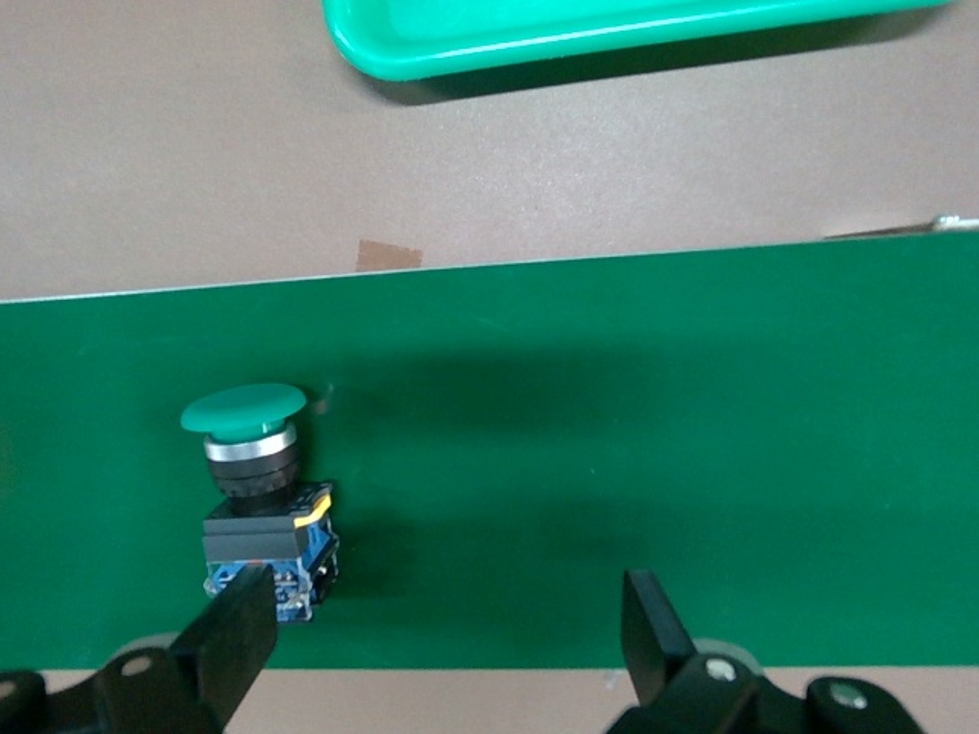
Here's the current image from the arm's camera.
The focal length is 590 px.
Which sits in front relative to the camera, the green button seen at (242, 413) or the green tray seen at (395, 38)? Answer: green button
